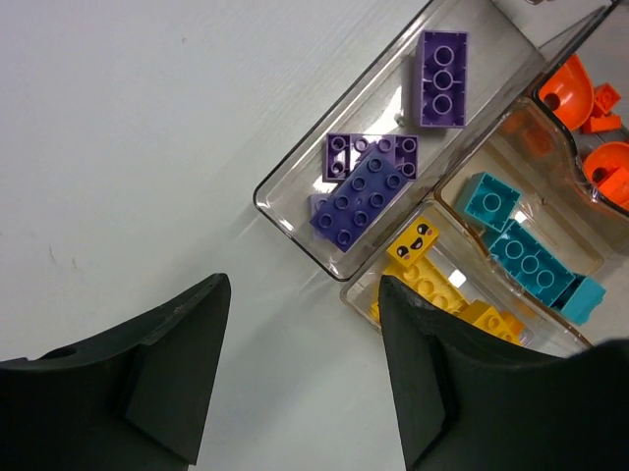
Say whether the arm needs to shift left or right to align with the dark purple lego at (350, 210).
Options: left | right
right
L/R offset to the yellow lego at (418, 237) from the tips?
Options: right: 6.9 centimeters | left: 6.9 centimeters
right: 6.9 centimeters
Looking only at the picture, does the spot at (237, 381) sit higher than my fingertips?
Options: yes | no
no
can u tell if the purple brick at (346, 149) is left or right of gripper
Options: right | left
right
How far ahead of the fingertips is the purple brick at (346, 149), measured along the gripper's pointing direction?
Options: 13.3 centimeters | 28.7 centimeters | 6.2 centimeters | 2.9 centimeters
13.3 centimeters
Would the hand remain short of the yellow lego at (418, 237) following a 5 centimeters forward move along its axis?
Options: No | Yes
Yes
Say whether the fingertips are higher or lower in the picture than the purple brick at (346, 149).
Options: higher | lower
lower
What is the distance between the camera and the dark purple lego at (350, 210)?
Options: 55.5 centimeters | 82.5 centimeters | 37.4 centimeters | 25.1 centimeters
25.1 centimeters
